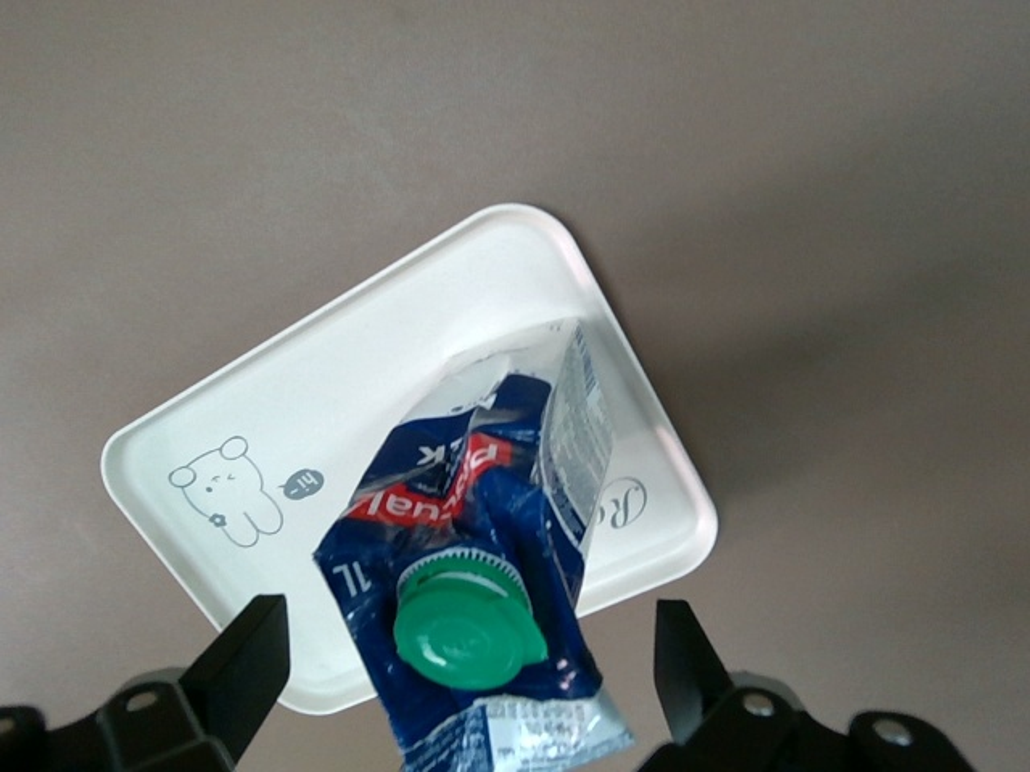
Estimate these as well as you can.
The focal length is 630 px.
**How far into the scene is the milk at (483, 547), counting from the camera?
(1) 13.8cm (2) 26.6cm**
1

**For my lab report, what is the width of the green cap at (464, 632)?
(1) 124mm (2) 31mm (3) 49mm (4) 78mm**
2

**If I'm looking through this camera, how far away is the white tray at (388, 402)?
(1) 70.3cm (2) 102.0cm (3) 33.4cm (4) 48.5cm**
3

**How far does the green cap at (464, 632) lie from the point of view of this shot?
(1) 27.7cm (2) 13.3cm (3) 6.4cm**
2

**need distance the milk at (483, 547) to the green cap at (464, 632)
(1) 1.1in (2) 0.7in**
2

